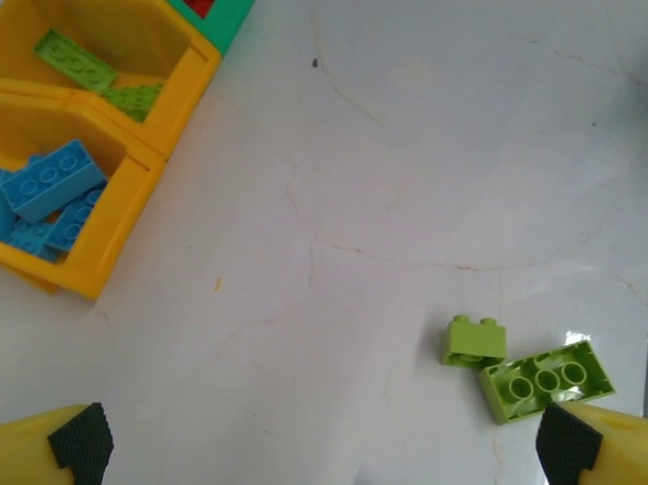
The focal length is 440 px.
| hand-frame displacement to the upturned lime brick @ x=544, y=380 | Right by 133 millimetres, down by 99 millimetres, forward by 129 millimetres. |
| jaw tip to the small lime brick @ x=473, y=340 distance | 182 millimetres. |
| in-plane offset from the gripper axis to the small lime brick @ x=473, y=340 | Right by 90 millimetres, down by 76 millimetres. |
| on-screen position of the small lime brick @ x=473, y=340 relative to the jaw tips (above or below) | Above. |
